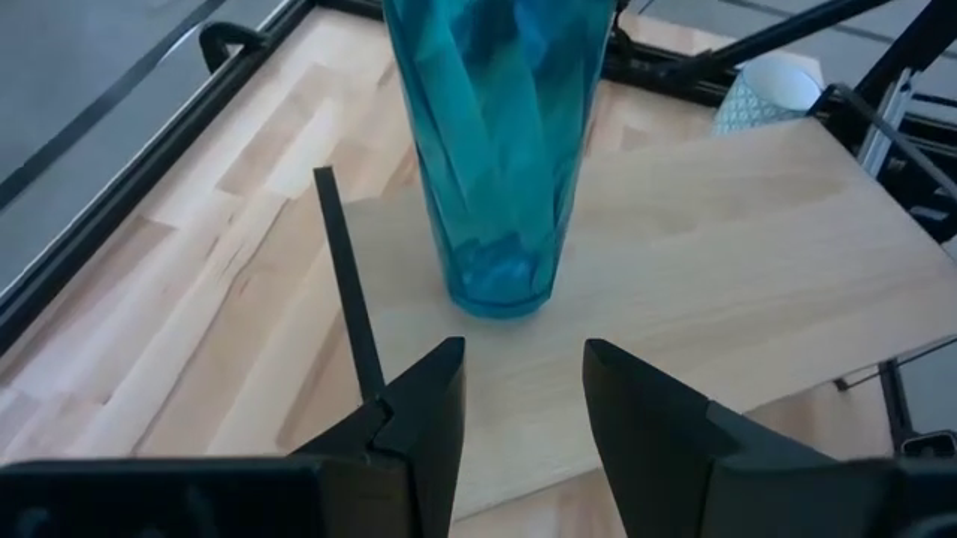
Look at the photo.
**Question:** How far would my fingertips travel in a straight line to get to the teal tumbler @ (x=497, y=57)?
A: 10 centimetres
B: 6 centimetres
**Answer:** A

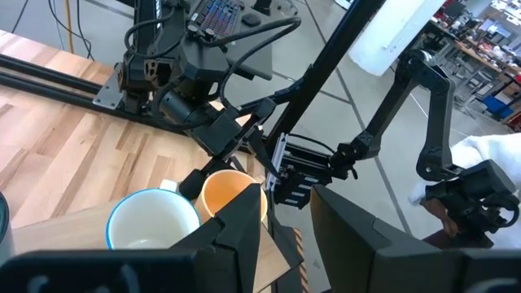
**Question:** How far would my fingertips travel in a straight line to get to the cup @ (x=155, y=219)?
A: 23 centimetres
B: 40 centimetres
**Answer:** A

